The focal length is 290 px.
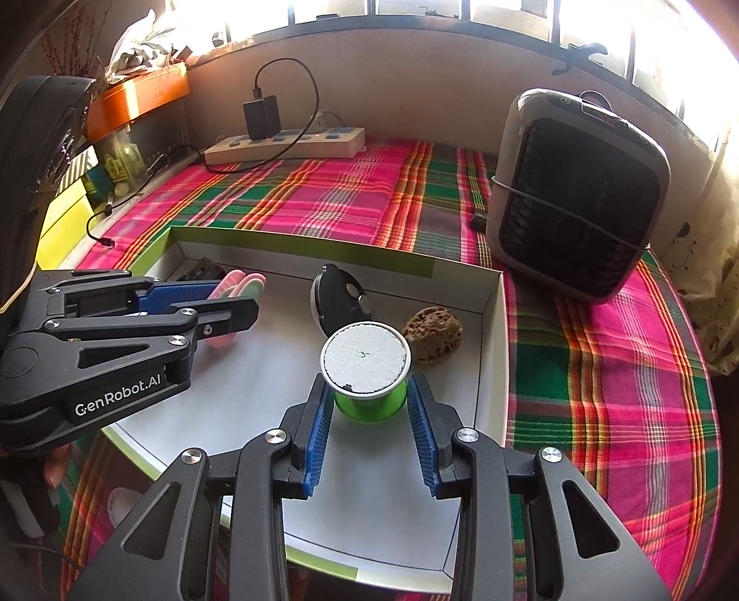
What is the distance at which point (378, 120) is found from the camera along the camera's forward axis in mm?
385

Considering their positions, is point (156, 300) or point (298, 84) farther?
point (298, 84)

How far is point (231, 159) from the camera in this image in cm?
35.9

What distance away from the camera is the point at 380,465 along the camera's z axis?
0.369 ft

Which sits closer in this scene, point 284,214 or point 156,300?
point 156,300

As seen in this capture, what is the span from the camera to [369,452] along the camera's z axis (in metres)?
0.12

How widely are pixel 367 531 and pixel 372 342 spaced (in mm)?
82

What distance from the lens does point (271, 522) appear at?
0.05 metres

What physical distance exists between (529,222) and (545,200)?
0.74 inches

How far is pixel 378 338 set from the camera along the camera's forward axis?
0.11 meters

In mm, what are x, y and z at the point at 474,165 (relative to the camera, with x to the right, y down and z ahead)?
(146, -196, 331)

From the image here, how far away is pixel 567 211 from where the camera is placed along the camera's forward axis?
131 mm

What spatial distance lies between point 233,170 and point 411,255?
0.34m

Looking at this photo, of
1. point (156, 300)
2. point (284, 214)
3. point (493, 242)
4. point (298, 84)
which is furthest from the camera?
point (298, 84)

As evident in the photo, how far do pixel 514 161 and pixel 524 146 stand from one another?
1.2 centimetres

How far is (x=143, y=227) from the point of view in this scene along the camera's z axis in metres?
0.26

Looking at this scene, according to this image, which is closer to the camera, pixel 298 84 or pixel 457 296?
pixel 457 296

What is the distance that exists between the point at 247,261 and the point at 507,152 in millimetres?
188

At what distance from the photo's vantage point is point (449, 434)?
0.08 m

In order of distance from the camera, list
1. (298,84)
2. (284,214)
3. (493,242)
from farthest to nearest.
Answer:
1. (298,84)
2. (284,214)
3. (493,242)

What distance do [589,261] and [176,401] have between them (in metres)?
0.26

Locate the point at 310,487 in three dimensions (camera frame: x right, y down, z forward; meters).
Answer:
(-0.016, 0.048, 0.066)

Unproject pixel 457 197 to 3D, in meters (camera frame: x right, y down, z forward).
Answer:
(0.093, -0.116, 0.265)
